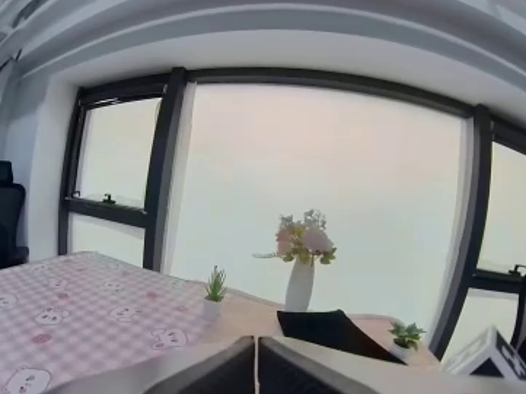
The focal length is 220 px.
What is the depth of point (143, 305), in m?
0.580
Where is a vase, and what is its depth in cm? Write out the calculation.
Location: (303, 272)
Edges: (295, 311), (304, 263)
Span in the image = sqrt((304 - 295)**2 + (311 - 263)**2) = 49 px
True span ~ 14.7 cm
Depth = focal length * true span / span in the image = 220 * 14.7 / 49 = 66.0 cm
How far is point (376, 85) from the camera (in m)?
0.898
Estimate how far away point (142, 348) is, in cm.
40.8
